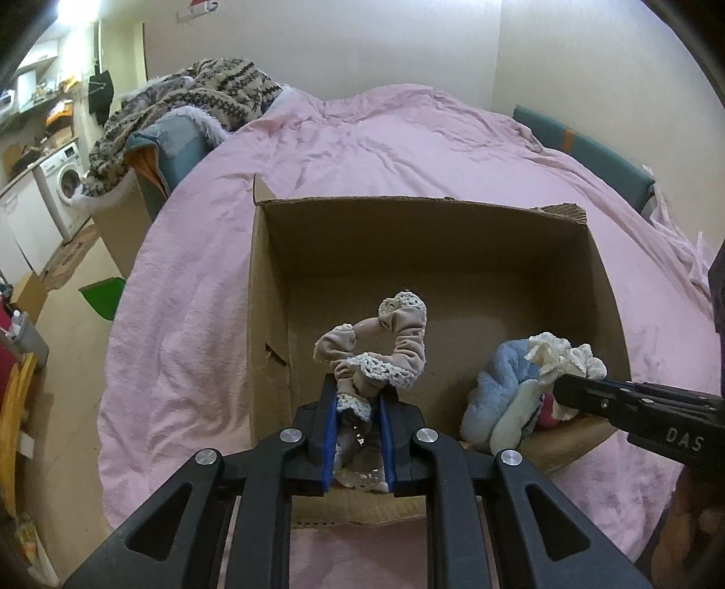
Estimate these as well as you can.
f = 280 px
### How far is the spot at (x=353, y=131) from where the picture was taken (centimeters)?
90.0 centimeters

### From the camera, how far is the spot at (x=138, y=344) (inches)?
9.2 inches

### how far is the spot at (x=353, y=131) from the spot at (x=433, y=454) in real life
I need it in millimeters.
1091 millimeters

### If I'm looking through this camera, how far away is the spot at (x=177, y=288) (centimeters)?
28.3 centimeters

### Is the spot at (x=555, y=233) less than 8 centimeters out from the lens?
no

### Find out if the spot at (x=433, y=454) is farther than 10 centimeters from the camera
no

